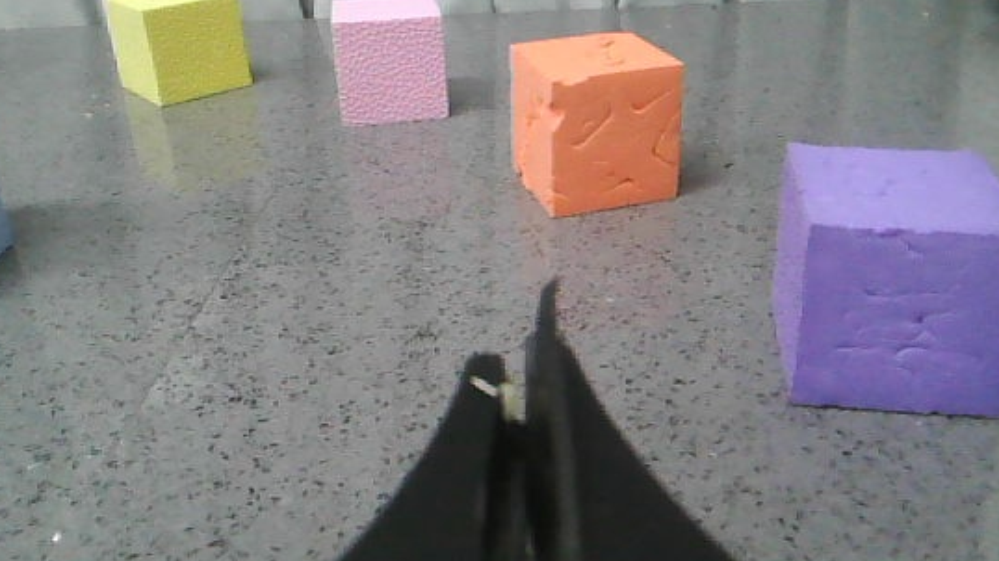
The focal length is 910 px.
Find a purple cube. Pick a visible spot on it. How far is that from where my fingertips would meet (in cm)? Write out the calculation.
Where the fingertips would meet: at (528, 421), depth: about 11.7 cm
Purple cube: at (905, 266), depth: about 24.6 cm
Ahead = object depth - fingertip depth = 24.6 - 11.7 = 12.9 cm
Right of the fingertips: about 10.4 cm
Down from the fingertips: about -0.6 cm
Total distance = sqrt(ahead^2 + right^2 + down^2) = sqrt(12.9^2 + 10.4^2 + (-0.6)^2) = 16.6 cm
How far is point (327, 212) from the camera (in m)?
0.406
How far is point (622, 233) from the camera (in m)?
0.377
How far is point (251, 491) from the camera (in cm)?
24.6
